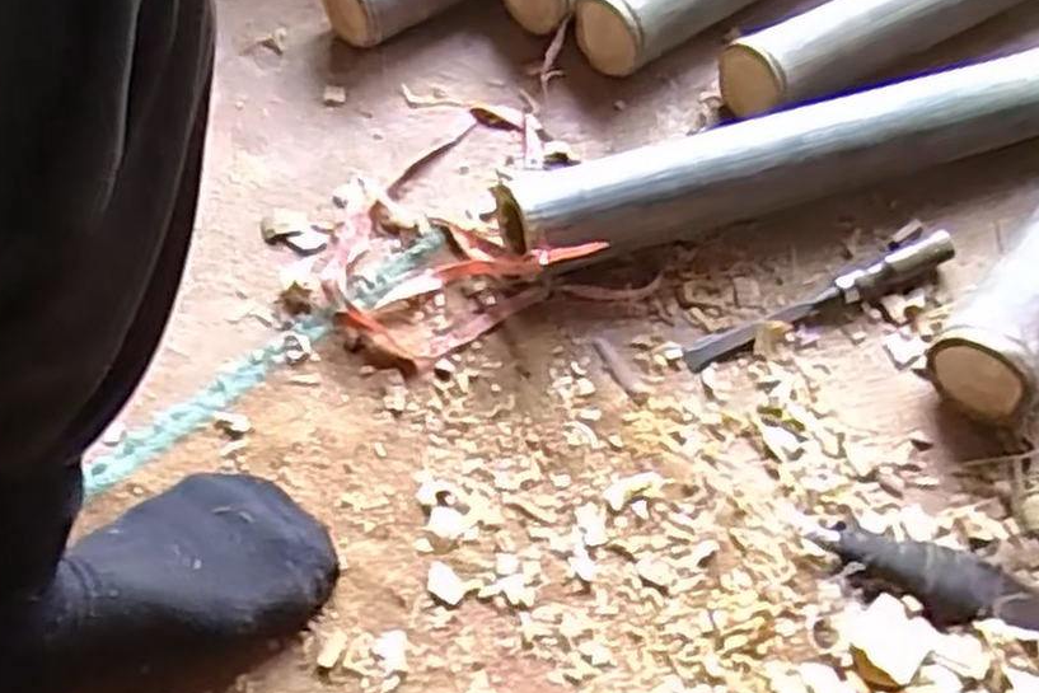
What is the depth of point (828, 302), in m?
0.744
